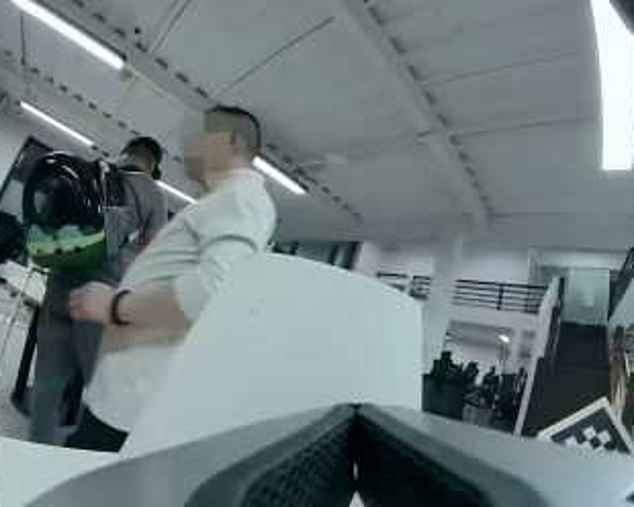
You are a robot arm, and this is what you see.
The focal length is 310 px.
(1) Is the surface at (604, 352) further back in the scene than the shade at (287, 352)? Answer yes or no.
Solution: Yes
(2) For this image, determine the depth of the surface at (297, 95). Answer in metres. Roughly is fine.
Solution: 2.55 metres
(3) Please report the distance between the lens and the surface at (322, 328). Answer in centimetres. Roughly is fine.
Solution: 16 centimetres
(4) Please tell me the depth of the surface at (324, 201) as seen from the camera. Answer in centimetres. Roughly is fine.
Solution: 417 centimetres
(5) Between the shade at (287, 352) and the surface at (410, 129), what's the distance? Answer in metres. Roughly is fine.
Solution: 2.71 metres
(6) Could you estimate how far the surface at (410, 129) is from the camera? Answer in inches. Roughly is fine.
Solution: 98 inches
